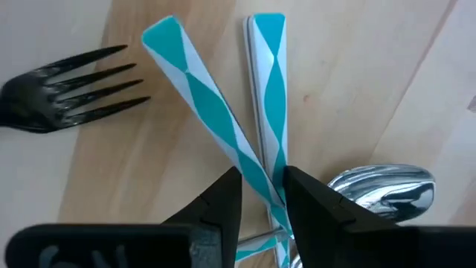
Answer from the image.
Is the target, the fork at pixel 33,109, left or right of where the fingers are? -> Left, judging by the image.
